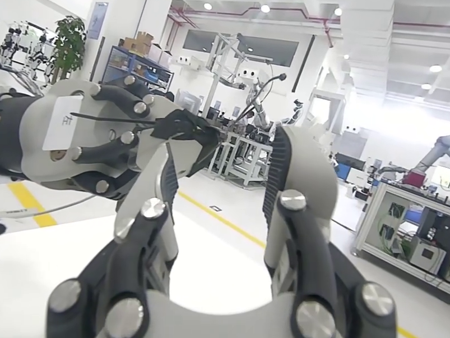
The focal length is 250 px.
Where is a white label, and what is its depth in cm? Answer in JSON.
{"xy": [59, 135], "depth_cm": 16.0}
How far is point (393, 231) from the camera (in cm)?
287.0
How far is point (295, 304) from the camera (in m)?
0.060
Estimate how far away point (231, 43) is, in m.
4.541
